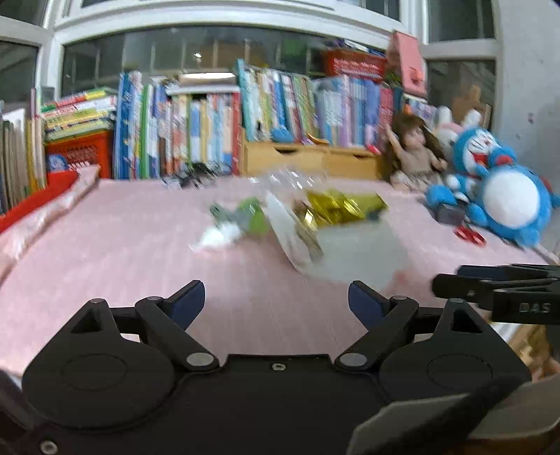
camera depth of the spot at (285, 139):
72 cm
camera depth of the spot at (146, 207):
44 cm
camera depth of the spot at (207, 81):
63 cm
